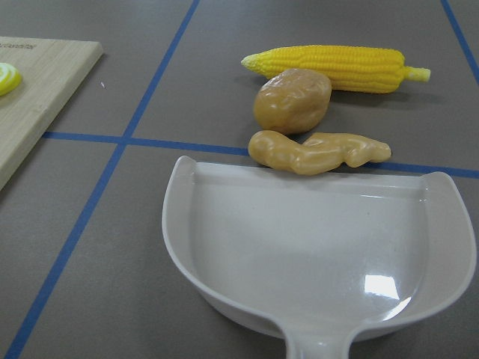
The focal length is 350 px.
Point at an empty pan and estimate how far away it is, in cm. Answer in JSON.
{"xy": [313, 247], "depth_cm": 28.5}
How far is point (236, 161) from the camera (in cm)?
34.9
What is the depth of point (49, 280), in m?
0.276
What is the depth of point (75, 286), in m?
0.273
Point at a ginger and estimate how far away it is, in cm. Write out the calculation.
Location: (313, 149)
Opposite edges: (248, 151), (390, 157)
Size in pixels = sqrt((390 - 248)**2 + (157 - 151)**2) = 142 px
Physical size ~ 13.4 cm
Distance from the camera = focal length * physical size / size in pixels = 350 * 13.4 / 142 = 33.0 cm
